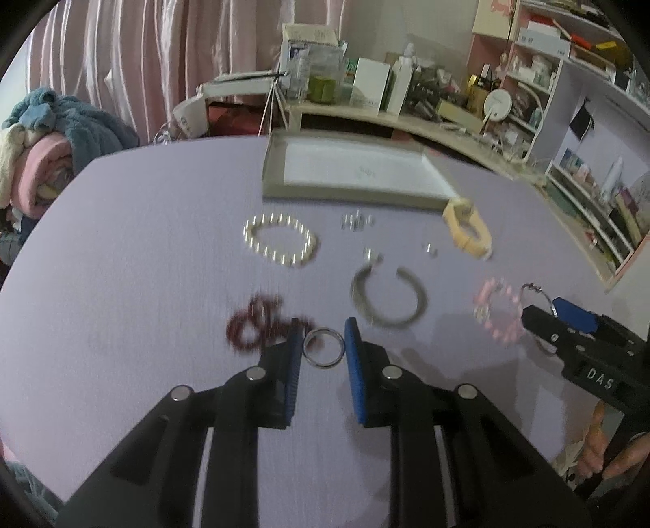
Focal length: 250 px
pixel (332, 120) to pixel (399, 330) straight line (cm) ... 80
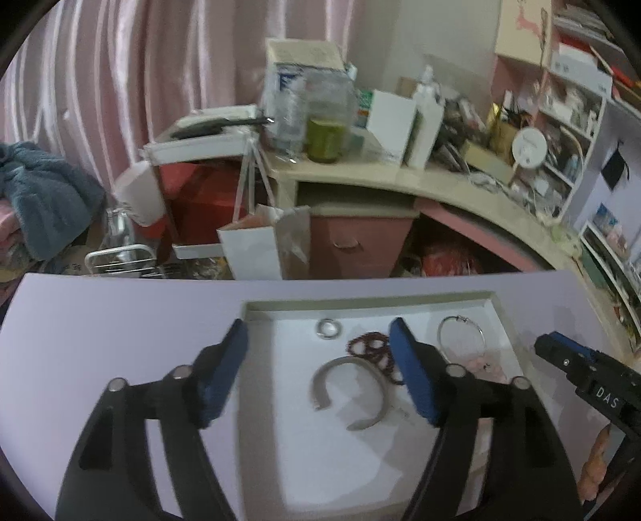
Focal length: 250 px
pixel (399, 112) to pixel (450, 293) straight line (cm) ... 47
